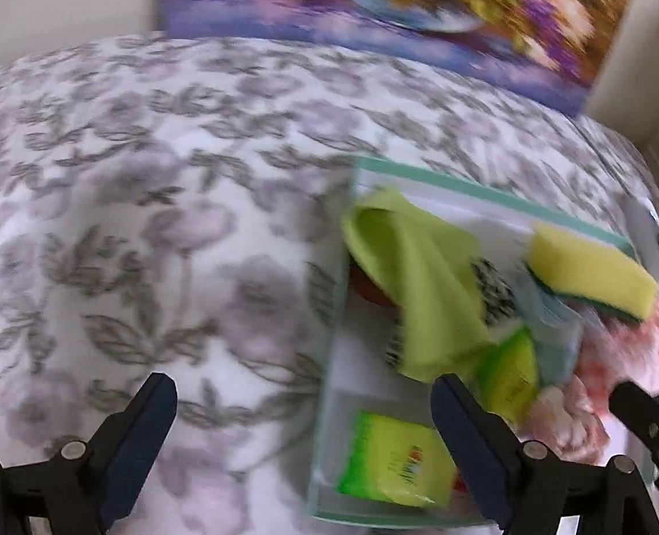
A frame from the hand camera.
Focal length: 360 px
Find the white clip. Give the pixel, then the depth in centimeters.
I can't tell, because I don't see any white clip.
Which has more distance from the camera: the spot at pixel (556, 409) or the spot at pixel (383, 2)? Reply in plain English.
Looks like the spot at pixel (383, 2).
